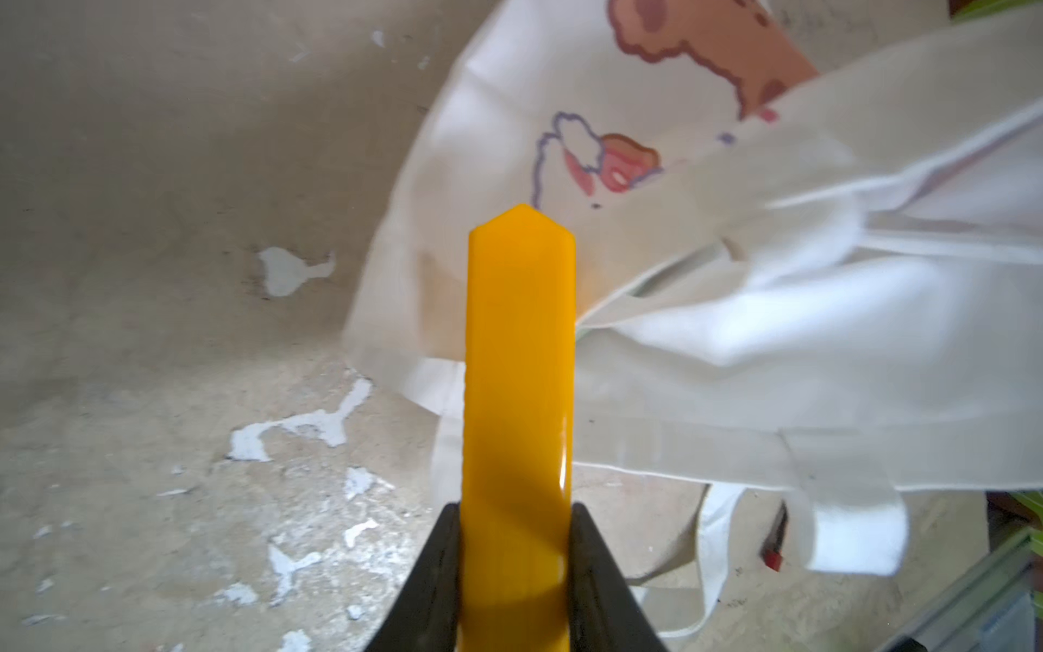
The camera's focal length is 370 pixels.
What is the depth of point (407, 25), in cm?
17.7
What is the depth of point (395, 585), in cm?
18.3
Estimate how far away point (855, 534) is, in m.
0.120
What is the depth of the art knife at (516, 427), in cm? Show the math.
True size ≈ 2.4 cm
Opposite edges: (464, 427), (572, 429)
Size in the image = √((572 − 464)² + (429 − 427)²) = 108 px
Depth = focal length × true size / size in the image = 370 × 2.4 / 108 = 8.2 cm
